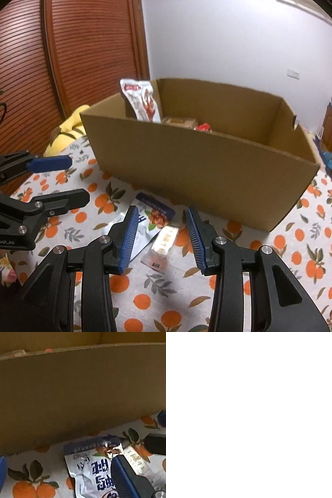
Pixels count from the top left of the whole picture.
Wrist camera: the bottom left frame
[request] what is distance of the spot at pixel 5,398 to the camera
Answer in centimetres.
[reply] 14.9 centimetres
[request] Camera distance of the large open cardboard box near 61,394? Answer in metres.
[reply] 0.174 metres
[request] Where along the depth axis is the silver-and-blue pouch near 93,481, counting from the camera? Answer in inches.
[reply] 7.0 inches
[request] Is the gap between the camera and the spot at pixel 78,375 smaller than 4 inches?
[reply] no
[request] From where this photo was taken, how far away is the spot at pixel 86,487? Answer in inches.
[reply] 6.9 inches
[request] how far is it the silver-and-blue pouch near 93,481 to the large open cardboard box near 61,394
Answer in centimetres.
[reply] 8.8 centimetres
